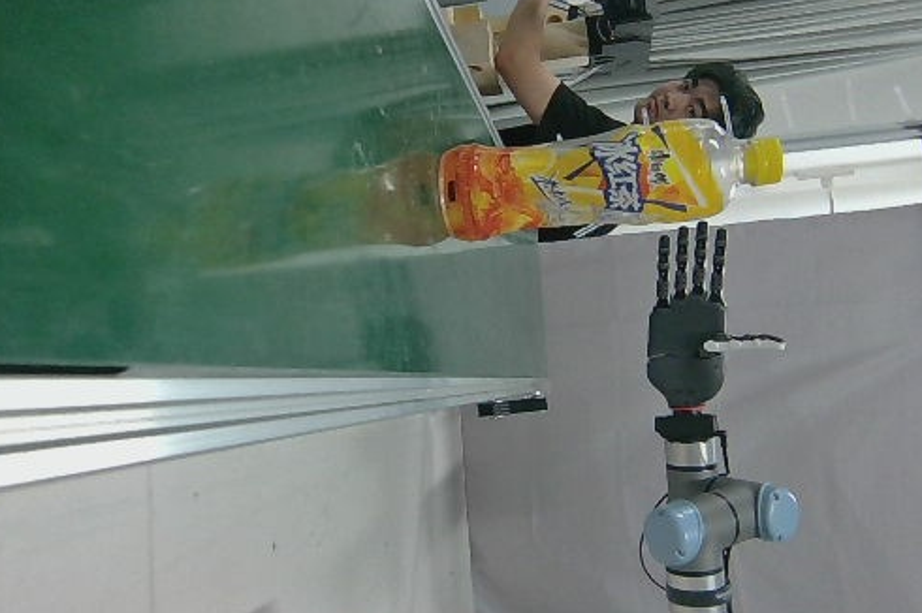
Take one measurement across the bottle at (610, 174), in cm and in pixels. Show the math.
Real size ~ 5.9 cm
Opposite edges: (607, 134), (615, 222)
Size in pixels = sqrt((615 - 607)**2 + (222 - 134)**2) = 88 px
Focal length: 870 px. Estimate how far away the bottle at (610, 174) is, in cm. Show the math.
Distance from the camera = focal length * real size / size in pixels = 870 * 5.9 / 88 = 58.3 cm
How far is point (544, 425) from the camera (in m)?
1.63
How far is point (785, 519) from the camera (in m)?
1.15
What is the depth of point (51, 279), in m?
0.16
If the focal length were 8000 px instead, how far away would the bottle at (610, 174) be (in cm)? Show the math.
Distance from the camera = focal length * real size / size in pixels = 8000 * 5.9 / 88 = 536.4 cm
